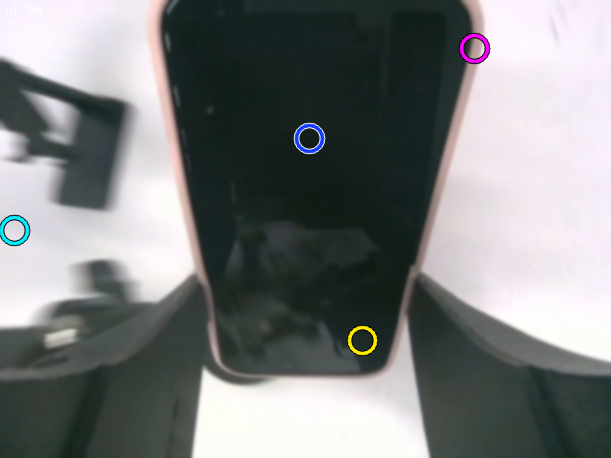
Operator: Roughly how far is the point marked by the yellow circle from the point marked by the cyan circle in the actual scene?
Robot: 0.439 m
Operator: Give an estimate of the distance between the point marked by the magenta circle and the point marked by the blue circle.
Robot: 0.043 m
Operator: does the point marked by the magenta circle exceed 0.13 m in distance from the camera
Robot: no
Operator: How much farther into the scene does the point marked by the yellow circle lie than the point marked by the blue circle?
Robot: 0.044 m
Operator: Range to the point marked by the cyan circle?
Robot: 0.430 m
